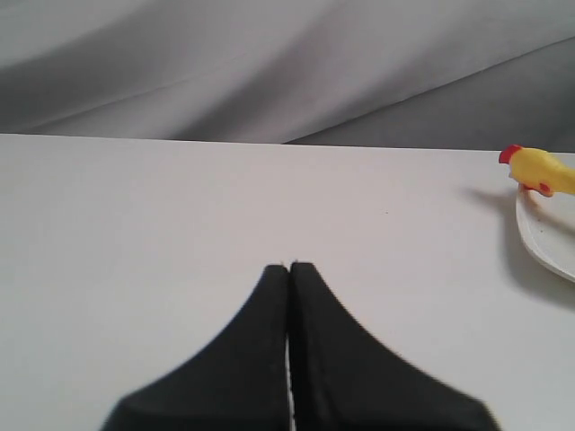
Estimate depth: the surface at x=19, y=102. A rough figure will do. Roughly 71 cm.
Compute the depth of the surface at x=561, y=260 in camera coordinates. A rough figure will do. Roughly 43 cm.
For this image, determine the depth of the surface at x=538, y=370. A rough figure will do. Roughly 34 cm.
Compute the depth of the surface at x=296, y=71 in camera coordinates. A rough figure will do. Roughly 74 cm.
Camera-to-surface at x=152, y=127 range? A rough figure will do. Roughly 75 cm.
Does the gap between the lens and the surface at x=47, y=17 exceed 100 cm? True or false? False.
